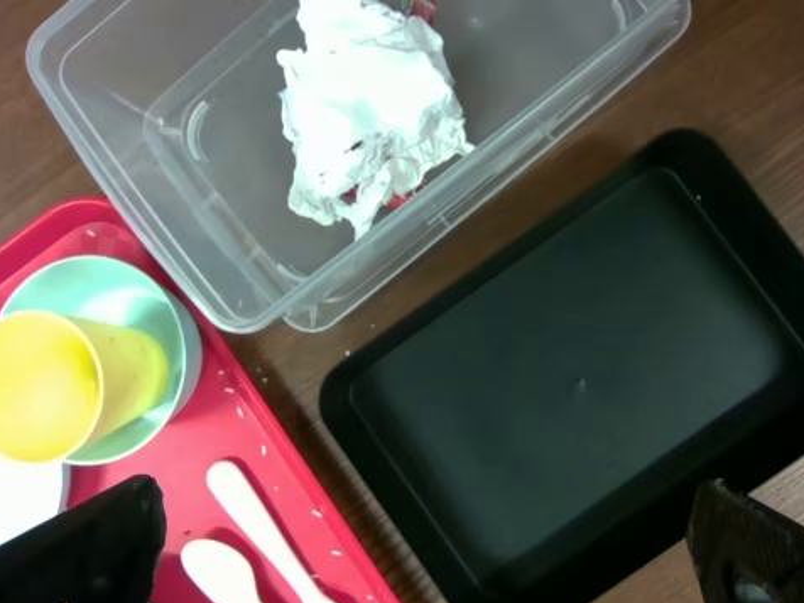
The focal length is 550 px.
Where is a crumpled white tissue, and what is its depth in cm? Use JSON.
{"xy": [367, 110], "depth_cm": 31.0}
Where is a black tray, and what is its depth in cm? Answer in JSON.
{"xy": [600, 389], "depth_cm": 34.0}
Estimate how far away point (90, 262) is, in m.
0.321
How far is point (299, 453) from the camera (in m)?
0.339
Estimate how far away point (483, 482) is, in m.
0.342
